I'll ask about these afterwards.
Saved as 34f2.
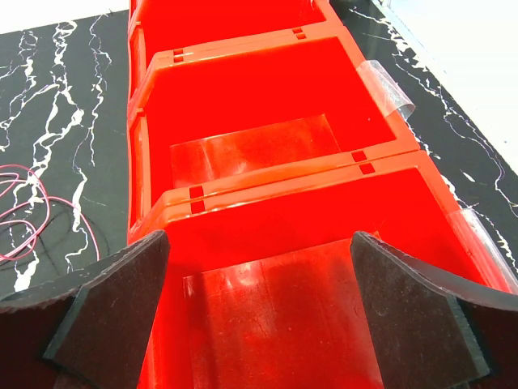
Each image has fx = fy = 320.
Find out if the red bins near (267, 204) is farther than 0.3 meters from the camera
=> no
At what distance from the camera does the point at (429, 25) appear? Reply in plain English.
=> 0.37 meters or so.
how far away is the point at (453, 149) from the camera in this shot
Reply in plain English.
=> Looks like 0.27 meters.
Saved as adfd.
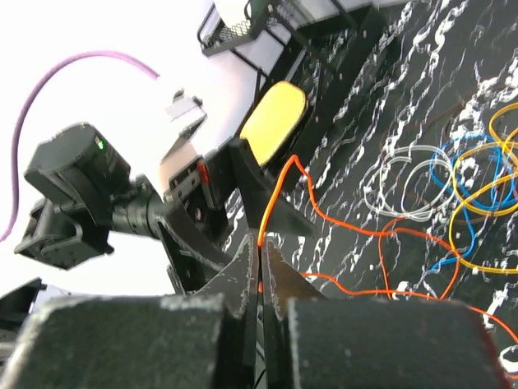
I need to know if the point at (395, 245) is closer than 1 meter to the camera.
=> yes
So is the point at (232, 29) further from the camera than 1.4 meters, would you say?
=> no
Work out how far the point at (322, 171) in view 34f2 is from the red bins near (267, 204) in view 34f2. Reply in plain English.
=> Best guess: 0.03 meters.
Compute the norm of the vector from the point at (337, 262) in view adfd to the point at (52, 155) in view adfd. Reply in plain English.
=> They're about 0.42 meters apart.
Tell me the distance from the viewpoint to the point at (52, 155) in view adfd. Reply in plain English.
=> Around 0.26 meters.
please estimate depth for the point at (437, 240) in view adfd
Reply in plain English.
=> It's roughly 0.42 meters from the lens.
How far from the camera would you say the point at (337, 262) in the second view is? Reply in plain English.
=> Estimated at 0.53 meters.
